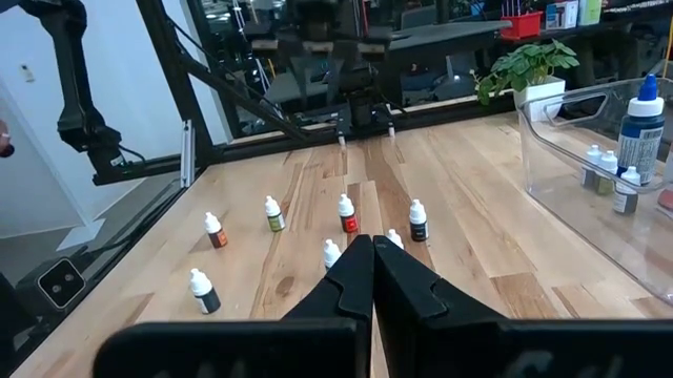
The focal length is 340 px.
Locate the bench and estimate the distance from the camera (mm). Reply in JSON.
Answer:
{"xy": [474, 200], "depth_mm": 436}

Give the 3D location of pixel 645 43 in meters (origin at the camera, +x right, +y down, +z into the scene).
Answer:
(1.992, -0.978, 2.244)

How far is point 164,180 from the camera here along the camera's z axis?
75.8cm

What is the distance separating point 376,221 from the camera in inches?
17.15

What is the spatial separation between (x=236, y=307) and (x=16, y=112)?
2.638 metres

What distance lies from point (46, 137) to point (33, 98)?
24.7 centimetres

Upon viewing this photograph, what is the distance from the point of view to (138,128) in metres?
2.795

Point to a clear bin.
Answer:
[573, 172]

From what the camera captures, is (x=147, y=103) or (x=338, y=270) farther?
(x=147, y=103)

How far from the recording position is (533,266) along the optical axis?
1.037 feet

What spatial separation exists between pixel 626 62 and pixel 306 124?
2.587 m

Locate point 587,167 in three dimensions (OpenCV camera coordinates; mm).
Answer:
(219, -21, 304)

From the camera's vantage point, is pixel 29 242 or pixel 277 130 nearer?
pixel 277 130

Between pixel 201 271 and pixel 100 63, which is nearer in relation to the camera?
pixel 201 271

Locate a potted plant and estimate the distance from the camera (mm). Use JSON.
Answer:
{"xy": [526, 68], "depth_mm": 595}

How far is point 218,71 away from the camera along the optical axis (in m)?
0.719

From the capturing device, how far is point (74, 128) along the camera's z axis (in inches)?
26.85

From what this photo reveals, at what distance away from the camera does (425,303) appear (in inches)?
2.50

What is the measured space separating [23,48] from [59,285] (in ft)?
8.553

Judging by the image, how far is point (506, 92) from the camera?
719mm

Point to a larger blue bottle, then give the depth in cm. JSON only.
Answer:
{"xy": [638, 124], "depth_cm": 36.4}
